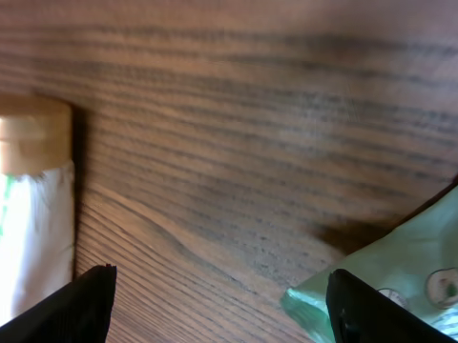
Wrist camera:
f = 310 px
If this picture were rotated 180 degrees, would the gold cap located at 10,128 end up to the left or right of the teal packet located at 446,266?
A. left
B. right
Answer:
B. right
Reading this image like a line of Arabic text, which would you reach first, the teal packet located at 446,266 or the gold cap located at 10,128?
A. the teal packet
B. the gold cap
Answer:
A. the teal packet
